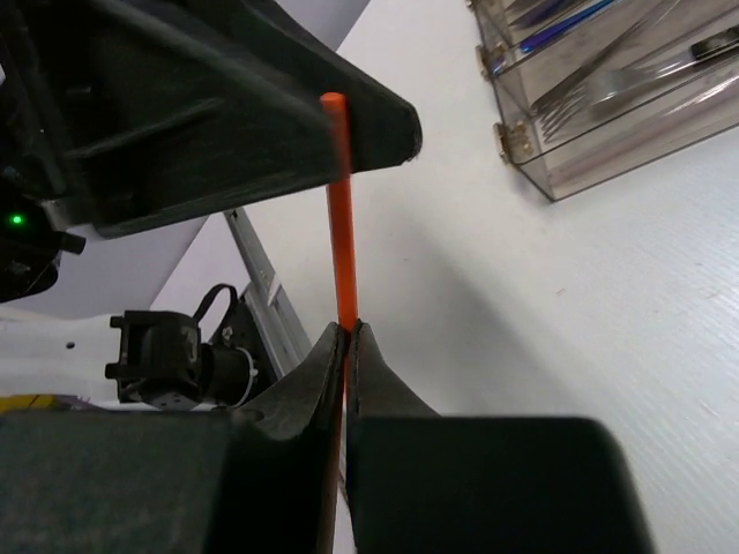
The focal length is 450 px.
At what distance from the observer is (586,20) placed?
347 mm

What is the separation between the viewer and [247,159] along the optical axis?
99 millimetres

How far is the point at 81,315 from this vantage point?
2.309 feet

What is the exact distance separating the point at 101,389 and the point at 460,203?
34.2cm

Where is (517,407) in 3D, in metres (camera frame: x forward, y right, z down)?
(0.303, 0.100, 0.083)

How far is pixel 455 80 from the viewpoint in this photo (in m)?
0.43

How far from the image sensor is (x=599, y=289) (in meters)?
0.29

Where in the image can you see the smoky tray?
(601,132)

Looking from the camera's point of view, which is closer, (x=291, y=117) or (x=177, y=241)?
(x=291, y=117)

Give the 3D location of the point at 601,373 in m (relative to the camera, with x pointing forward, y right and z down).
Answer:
(0.275, 0.141, 0.055)

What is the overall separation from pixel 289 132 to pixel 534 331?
0.861ft

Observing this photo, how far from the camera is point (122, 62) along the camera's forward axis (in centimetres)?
10.9

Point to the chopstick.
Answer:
(337, 208)

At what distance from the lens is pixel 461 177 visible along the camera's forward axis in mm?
391

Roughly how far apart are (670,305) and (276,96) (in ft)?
0.86

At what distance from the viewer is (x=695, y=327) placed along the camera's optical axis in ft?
0.82

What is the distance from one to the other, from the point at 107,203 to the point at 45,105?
0.03 metres

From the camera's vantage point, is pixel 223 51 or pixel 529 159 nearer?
pixel 223 51

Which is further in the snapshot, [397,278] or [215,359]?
[215,359]
